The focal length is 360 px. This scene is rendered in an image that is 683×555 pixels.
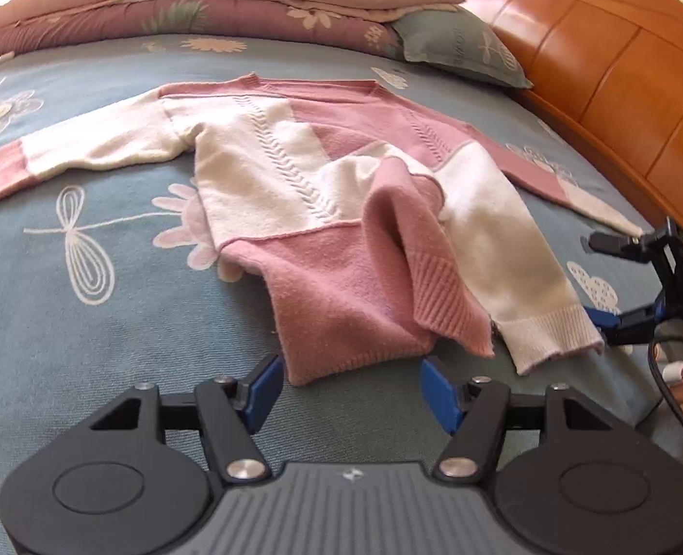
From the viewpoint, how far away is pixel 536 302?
0.908ft

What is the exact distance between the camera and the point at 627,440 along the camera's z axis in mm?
53

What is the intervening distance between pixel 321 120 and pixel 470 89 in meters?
0.635

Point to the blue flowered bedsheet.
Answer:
(89,329)

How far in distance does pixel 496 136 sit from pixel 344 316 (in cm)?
60.2

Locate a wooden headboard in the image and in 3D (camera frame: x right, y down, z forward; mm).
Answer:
[623,62], at (754, -584, 616)

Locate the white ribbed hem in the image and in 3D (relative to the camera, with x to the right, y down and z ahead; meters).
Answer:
[550, 334], at (0.176, 0.048, 0.266)

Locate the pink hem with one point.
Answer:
(337,358)

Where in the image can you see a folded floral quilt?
(187,4)

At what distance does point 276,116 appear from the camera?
410 millimetres

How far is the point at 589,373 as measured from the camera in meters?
0.258

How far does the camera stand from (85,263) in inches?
8.06

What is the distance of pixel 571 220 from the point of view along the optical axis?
449 mm

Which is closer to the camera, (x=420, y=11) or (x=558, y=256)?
(x=558, y=256)

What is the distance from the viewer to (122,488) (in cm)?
4.7

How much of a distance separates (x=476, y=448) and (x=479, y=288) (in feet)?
0.763

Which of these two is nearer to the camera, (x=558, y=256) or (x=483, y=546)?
(x=483, y=546)

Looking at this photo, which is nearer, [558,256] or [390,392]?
[390,392]

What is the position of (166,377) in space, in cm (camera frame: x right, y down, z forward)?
(-9.6, 5.4, 17.6)

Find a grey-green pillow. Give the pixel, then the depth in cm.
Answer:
(458, 47), 79.8 cm

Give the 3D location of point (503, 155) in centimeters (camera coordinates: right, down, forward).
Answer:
(26.2, -19.9, 52.2)

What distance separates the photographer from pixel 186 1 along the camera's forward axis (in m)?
0.630

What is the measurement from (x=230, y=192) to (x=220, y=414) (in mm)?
236
